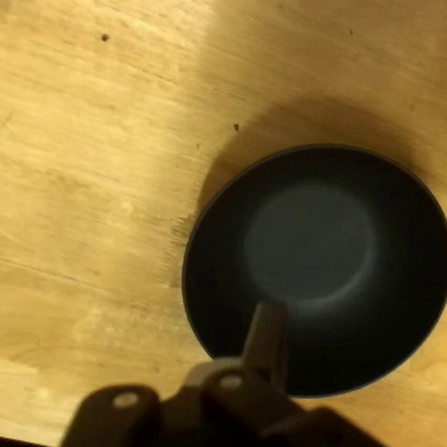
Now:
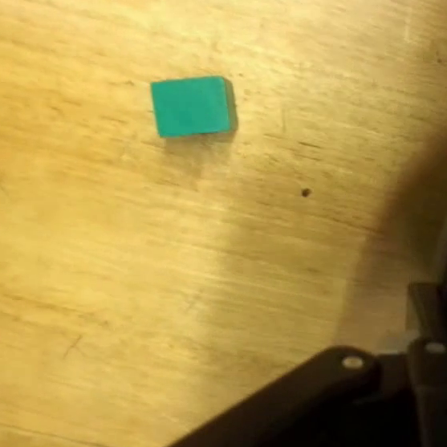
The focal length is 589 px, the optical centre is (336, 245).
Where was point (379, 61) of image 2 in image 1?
out of view
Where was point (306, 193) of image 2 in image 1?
[105, 37]
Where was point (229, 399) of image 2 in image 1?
[38, 208]
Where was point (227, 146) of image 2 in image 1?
out of view
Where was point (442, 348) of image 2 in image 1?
on the gripper
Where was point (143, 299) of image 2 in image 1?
out of view
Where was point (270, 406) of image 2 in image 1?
on the gripper
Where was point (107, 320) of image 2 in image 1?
out of view
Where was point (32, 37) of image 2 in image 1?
out of view
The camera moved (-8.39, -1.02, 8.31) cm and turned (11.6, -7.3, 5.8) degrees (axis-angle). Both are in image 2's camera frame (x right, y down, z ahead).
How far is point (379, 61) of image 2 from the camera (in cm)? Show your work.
Same point in image 1: out of view, so can't triangulate
Estimated depth ≈ 29.1 cm
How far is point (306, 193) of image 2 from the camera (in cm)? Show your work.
Same point in image 1: (105, 37)
Lens distortion: small
Without the rotation = (105, 37) rotated by (-11.6, 7.3, -5.8) degrees = (184, 188)
Parallax in x = 184 - 306 = -122 px
Pixels from centre = 184 - 336 = -152 px
Depth = (focal length · move right - pixels from centre · move ahead) / parallax = (589 · (-8.39) - (-152) · 8.31) / (-122) = (-4941.71 - (-1263.12)) / (-122) = -3678.59 / (-122) = 30.2 cm
